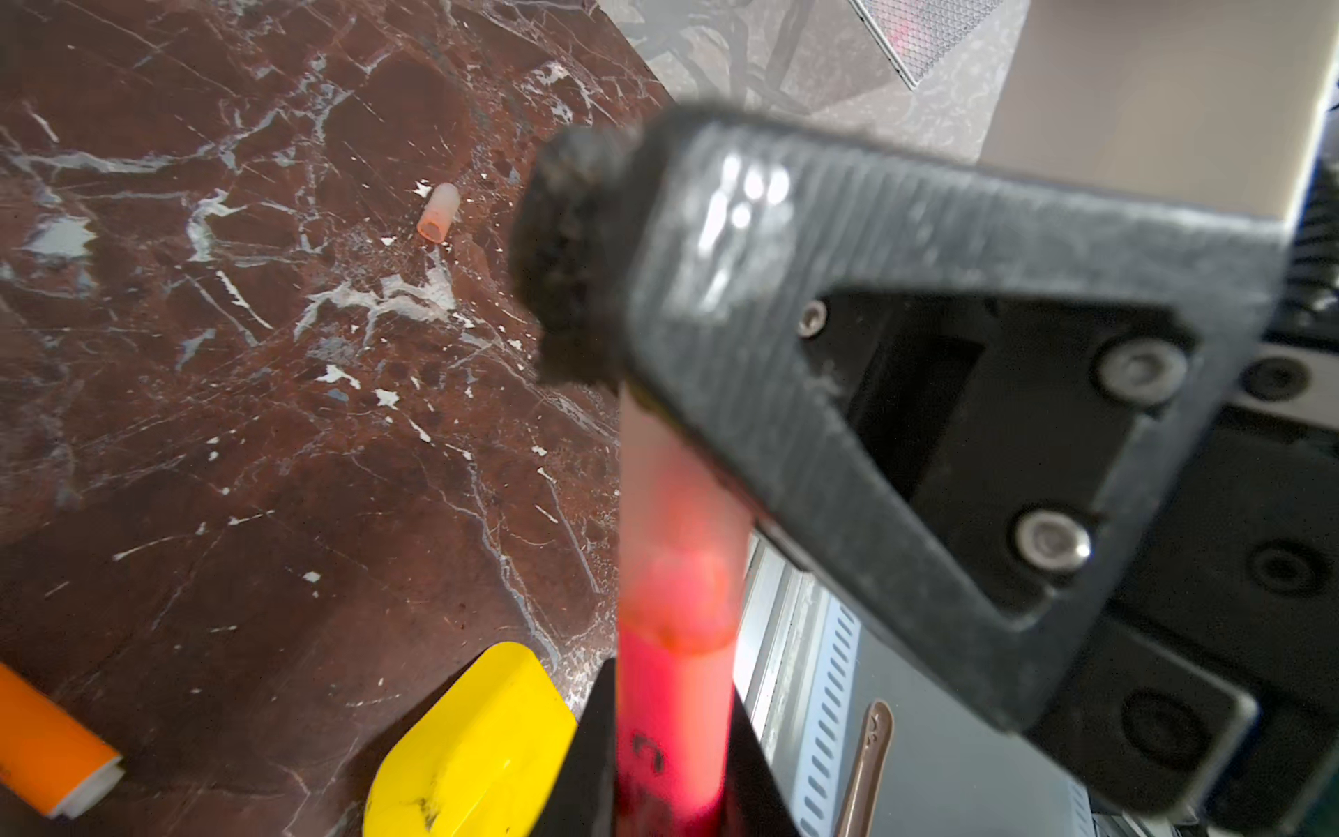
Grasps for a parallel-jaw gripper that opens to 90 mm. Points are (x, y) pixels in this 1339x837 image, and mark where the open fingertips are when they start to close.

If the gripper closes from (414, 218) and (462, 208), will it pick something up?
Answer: No

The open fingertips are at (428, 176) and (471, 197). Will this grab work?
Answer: No

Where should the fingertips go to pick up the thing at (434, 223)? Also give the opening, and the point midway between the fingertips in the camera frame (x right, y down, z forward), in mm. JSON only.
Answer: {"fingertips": [[407, 198], [468, 232]], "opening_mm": 37, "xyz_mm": [-144, -118, 296]}

